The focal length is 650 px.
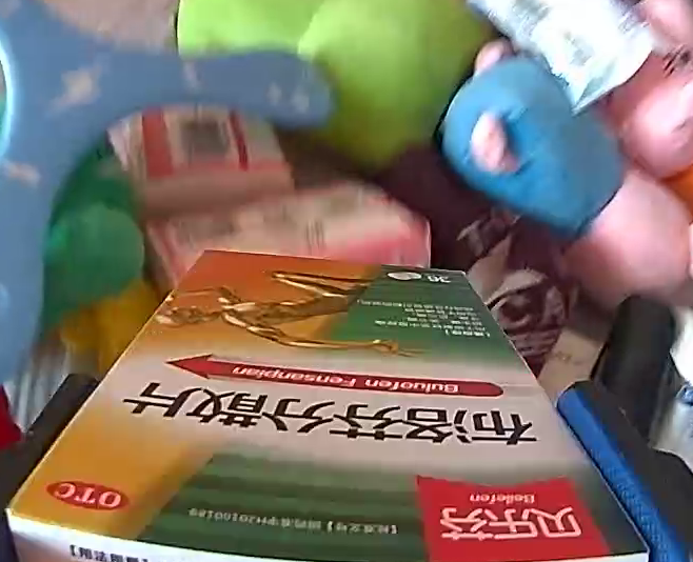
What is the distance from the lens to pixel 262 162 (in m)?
0.32

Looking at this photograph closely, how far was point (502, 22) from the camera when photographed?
0.33 m

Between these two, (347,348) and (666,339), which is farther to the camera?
(666,339)

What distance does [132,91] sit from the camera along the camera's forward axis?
257 millimetres

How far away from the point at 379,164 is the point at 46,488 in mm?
286

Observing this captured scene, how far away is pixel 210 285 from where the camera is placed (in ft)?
0.55

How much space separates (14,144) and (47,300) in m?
0.06

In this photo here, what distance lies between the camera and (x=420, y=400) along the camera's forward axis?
118mm

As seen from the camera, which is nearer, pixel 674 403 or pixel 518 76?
pixel 674 403

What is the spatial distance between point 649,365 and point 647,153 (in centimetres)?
13.3

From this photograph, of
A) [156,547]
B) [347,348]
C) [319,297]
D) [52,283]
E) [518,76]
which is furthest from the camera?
[518,76]

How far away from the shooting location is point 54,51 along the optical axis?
24.1cm

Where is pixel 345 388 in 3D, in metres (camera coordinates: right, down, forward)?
(0.000, 0.020, 0.120)

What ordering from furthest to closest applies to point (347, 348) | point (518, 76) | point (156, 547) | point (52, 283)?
point (518, 76) > point (52, 283) > point (347, 348) > point (156, 547)

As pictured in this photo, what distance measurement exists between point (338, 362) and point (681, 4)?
13.08 inches

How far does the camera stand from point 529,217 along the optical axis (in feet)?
1.02

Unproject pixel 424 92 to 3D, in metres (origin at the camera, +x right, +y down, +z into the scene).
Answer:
(0.043, -0.101, 0.335)

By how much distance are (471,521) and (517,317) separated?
0.20m

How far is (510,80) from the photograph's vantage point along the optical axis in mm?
311

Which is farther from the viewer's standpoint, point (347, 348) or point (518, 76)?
point (518, 76)

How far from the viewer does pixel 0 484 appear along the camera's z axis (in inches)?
3.16

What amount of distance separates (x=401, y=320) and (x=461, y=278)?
0.04 metres

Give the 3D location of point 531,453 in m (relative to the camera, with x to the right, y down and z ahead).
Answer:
(0.030, 0.028, 0.100)
